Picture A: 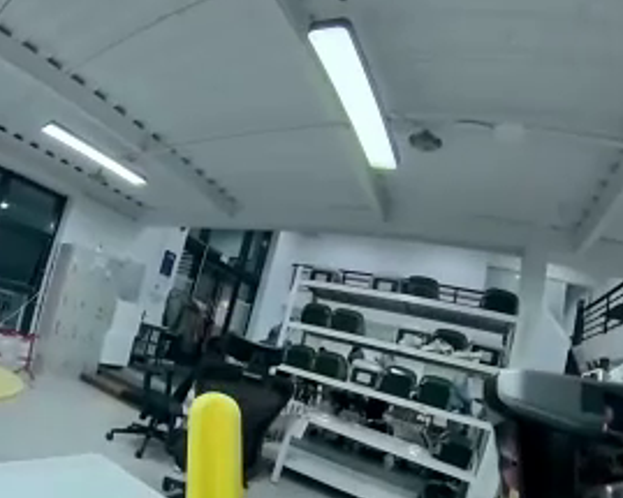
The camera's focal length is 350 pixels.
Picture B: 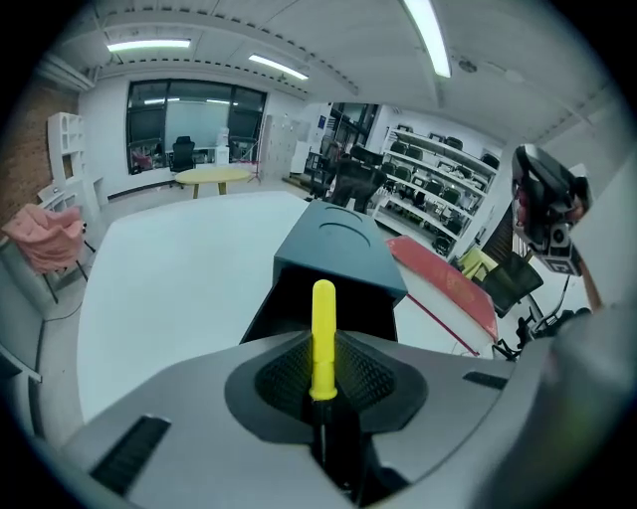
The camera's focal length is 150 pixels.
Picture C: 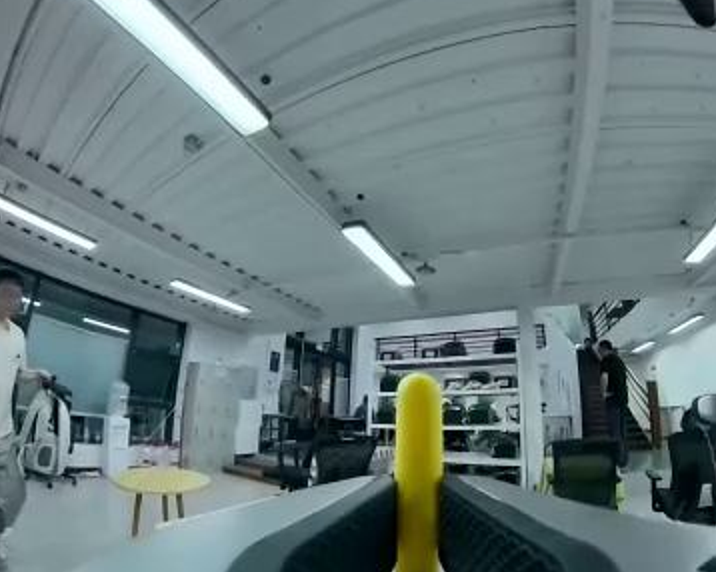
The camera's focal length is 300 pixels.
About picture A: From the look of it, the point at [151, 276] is 5.4 m from the camera.
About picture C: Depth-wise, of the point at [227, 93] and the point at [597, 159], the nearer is the point at [227, 93].
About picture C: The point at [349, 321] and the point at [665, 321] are 6.2 m apart.
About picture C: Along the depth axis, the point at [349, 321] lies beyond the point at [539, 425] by 2.3 m.
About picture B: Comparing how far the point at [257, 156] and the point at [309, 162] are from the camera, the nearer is the point at [257, 156].
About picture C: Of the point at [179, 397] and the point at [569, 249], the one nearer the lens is the point at [569, 249].
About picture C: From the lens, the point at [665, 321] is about 4.0 m away.
